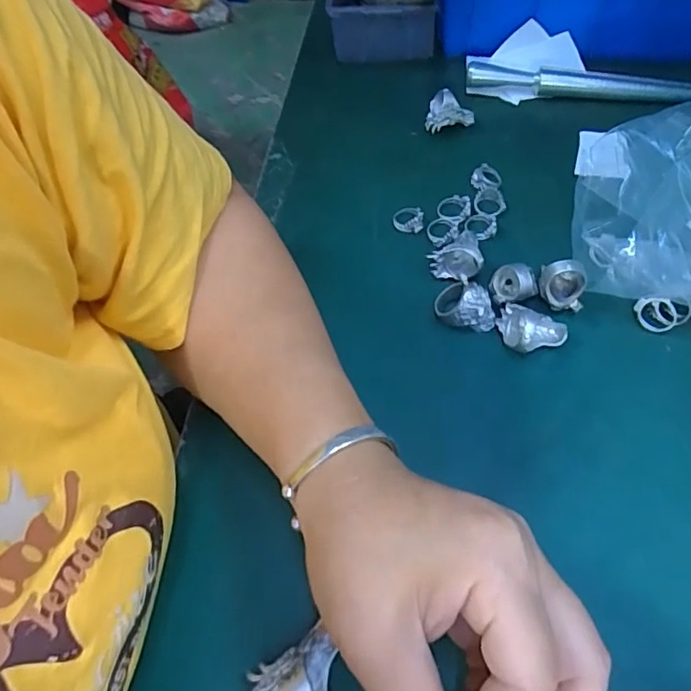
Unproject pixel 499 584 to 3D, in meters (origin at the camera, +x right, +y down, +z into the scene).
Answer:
(0.048, 0.072, 0.171)

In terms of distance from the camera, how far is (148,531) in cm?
22.7

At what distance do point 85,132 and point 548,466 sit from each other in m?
0.25

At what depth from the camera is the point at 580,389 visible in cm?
29.8

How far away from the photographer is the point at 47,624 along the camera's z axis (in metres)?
0.20

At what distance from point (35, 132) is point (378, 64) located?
39.0 cm

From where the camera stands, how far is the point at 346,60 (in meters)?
0.47

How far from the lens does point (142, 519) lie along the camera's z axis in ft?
0.73

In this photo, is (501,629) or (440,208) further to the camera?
(440,208)

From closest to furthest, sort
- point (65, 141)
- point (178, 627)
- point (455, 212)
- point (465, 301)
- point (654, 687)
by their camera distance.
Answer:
1. point (65, 141)
2. point (654, 687)
3. point (178, 627)
4. point (465, 301)
5. point (455, 212)

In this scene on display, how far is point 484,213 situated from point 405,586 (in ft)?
0.85

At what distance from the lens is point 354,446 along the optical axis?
21.8cm

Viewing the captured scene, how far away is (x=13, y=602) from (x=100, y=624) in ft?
0.11

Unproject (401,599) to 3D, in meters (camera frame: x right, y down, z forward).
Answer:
(0.019, 0.078, 0.179)

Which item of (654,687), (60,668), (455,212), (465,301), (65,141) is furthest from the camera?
(455,212)

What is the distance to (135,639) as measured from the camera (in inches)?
9.14

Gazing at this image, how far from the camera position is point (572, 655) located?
0.17 meters

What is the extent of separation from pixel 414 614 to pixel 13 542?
11.9 cm

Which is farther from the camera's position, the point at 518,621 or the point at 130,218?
the point at 130,218

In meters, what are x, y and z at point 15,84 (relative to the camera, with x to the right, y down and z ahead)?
(-0.088, -0.072, 0.148)

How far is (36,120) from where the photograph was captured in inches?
6.14

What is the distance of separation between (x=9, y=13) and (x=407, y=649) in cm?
21.6

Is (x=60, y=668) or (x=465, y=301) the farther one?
(x=465, y=301)
